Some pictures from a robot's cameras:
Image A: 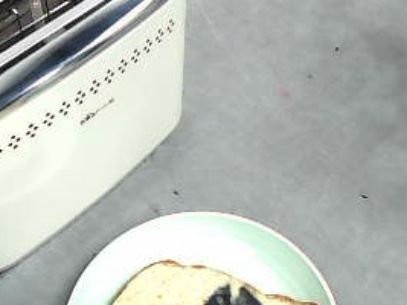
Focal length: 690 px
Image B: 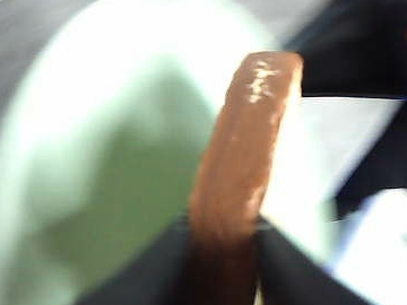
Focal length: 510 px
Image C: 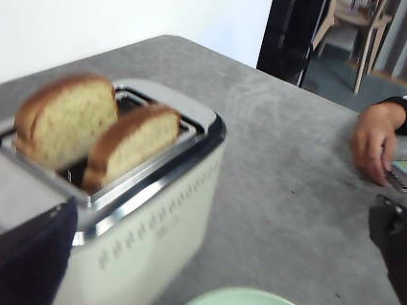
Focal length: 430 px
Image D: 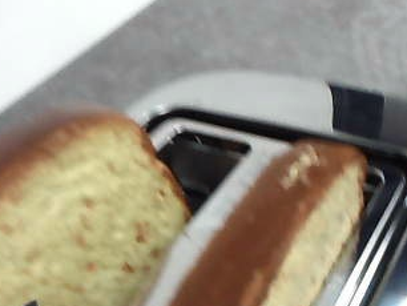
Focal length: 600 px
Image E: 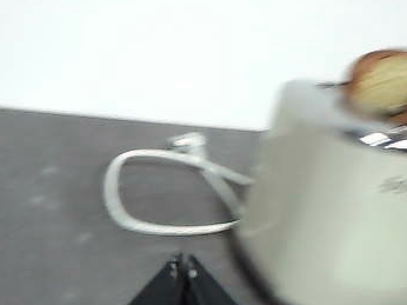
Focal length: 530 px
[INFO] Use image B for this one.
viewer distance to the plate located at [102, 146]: 21.0 cm
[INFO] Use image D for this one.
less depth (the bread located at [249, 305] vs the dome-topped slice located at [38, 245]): The bread
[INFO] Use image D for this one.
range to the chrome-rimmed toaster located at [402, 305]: 17.0 cm
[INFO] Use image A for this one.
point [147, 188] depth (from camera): 59.6 cm
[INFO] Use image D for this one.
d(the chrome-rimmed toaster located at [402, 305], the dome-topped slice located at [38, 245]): 11.0 cm
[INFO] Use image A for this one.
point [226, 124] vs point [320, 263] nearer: Point [320, 263]
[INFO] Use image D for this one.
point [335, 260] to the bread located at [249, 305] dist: 5.6 cm
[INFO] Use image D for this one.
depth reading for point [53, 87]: 69.9 cm
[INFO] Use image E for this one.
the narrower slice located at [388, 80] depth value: 50.0 cm
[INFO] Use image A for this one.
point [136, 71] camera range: 49.9 cm
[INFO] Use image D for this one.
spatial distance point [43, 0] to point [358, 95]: 52.1 cm
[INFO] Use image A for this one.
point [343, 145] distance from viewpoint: 63.7 cm
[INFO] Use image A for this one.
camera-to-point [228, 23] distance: 73.3 cm
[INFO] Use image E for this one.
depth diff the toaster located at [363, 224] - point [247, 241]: -9.1 cm
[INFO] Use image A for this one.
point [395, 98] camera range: 67.8 cm
